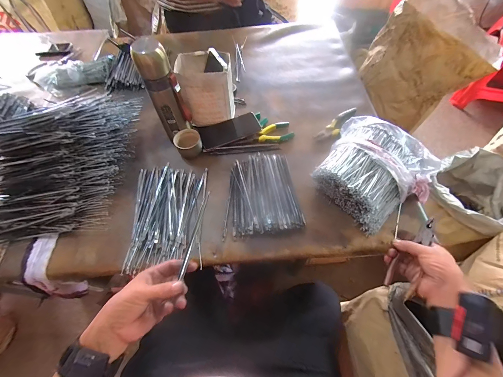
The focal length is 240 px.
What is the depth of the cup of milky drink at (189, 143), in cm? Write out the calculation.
Edge pixels: (187, 128), (187, 159)
Real span ≈ 7.6 cm
Span in pixels = 159 - 128 = 31 px
Depth = focal length * real span / span in pixels = 240 * 7.6 / 31 = 58.8 cm
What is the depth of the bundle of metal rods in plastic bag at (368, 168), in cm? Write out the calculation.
Edge pixels: (341, 126), (424, 202)
Real span ≈ 24.0 cm
Span in pixels = sqrt((424 - 341)^2 + (202 - 126)^2) = 113 px
Depth = focal length * real span / span in pixels = 240 * 24.0 / 113 = 51.0 cm
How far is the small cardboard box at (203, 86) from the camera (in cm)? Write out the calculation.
Edge pixels: (203, 50), (203, 126)
Real span ≈ 19.1 cm
Span in pixels = 126 - 50 = 76 px
Depth = focal length * real span / span in pixels = 240 * 19.1 / 76 = 60.3 cm
